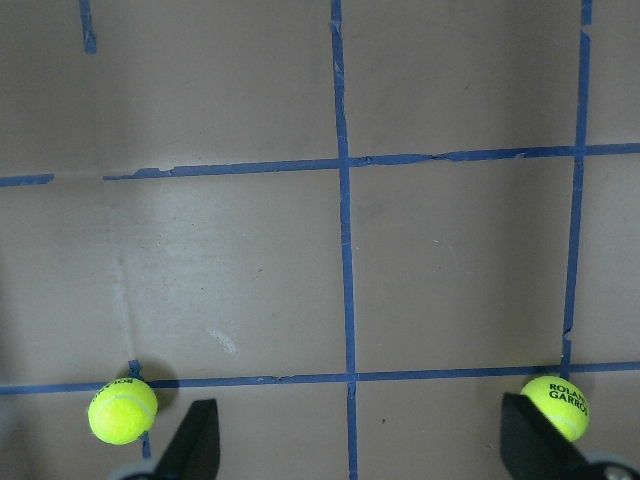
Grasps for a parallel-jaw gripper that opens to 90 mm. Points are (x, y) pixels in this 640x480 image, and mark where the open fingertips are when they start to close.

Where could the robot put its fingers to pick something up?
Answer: [[91, 384], [159, 430]]

